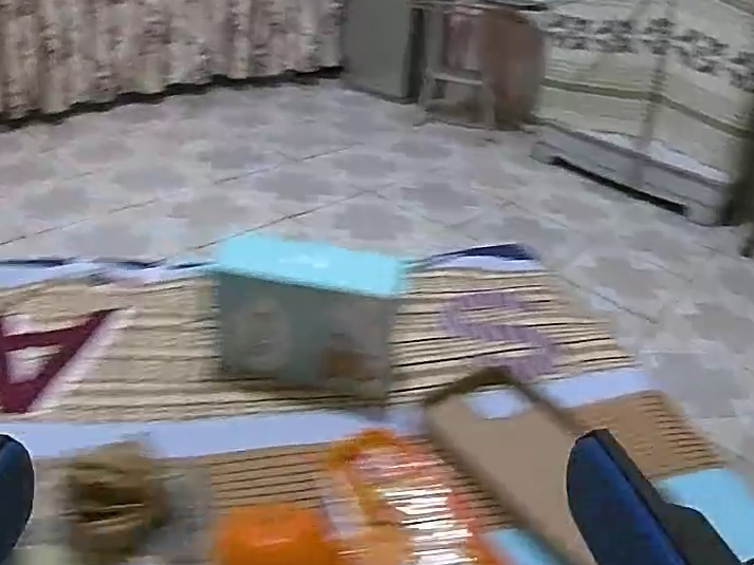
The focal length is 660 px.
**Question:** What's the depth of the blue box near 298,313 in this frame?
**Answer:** It's 35.7 centimeters away.

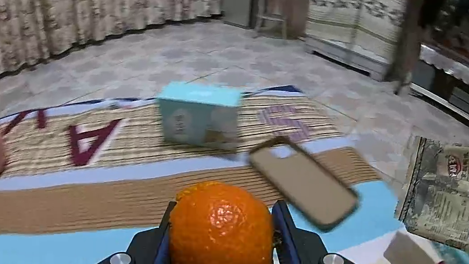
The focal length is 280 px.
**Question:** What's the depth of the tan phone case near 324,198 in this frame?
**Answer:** It's 30.7 centimeters away.

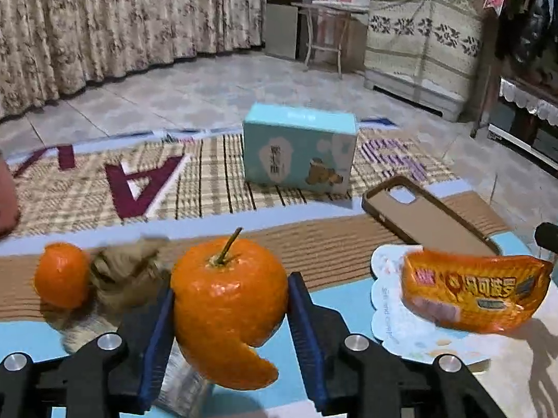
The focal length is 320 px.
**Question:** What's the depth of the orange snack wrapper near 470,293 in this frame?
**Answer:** It's 18.3 centimeters away.

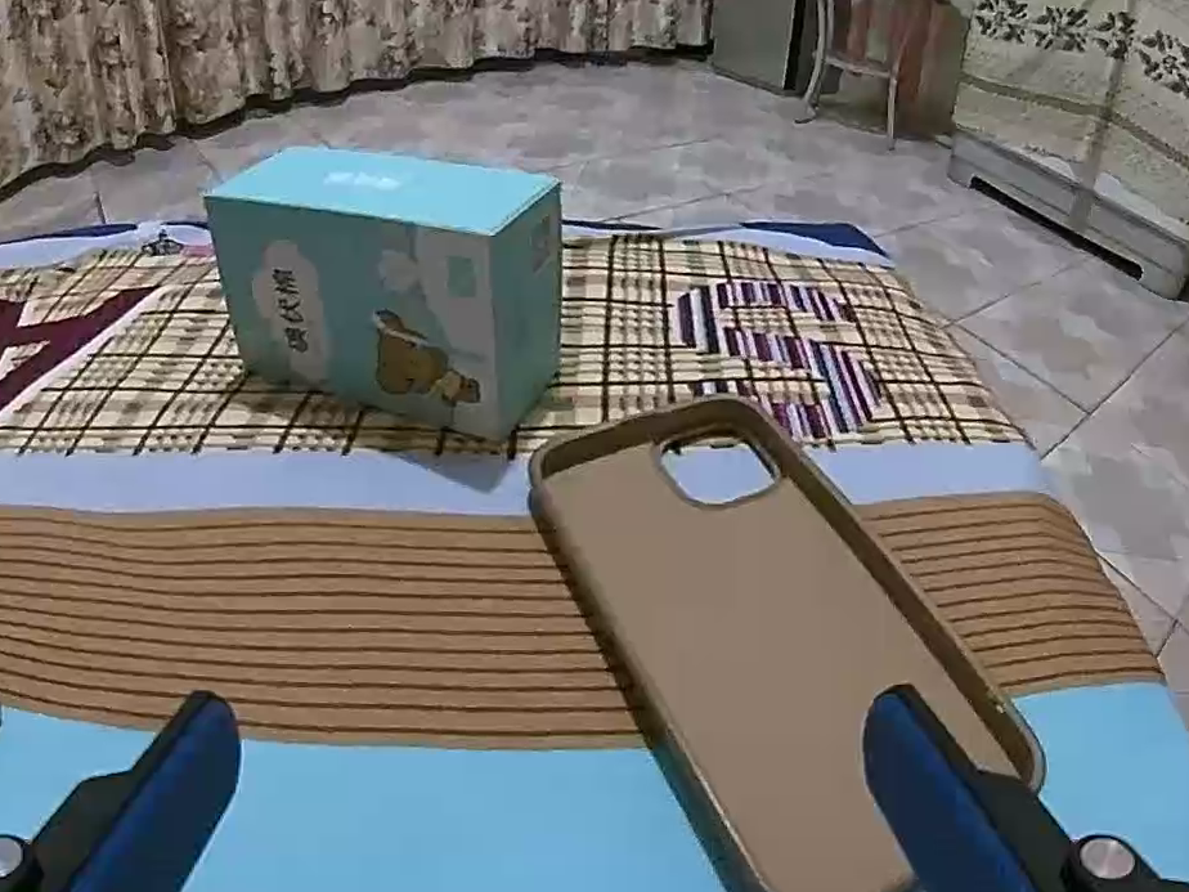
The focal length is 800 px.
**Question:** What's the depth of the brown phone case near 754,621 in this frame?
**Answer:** It's 18.6 centimeters away.

